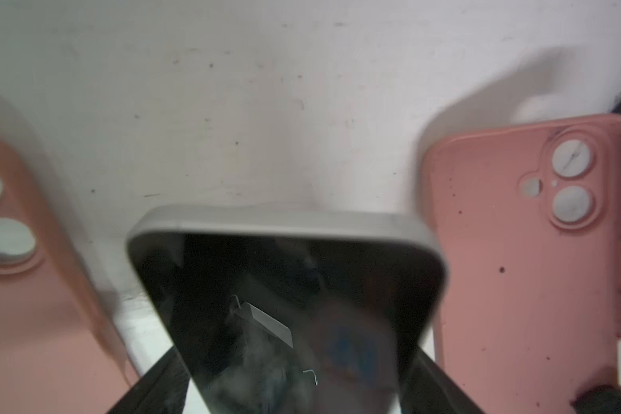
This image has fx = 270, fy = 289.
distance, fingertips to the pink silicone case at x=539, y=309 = 115 mm.
